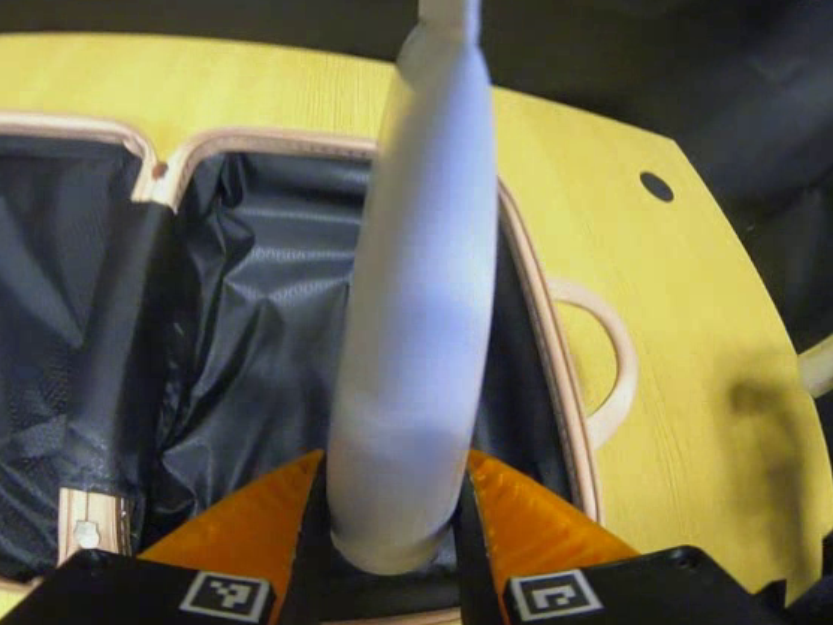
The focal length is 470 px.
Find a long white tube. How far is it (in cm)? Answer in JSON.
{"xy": [425, 292], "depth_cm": 8.9}
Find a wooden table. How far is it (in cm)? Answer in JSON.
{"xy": [732, 426], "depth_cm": 32.3}
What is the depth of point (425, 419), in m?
0.091
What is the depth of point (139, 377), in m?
0.173
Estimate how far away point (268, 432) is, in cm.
21.5
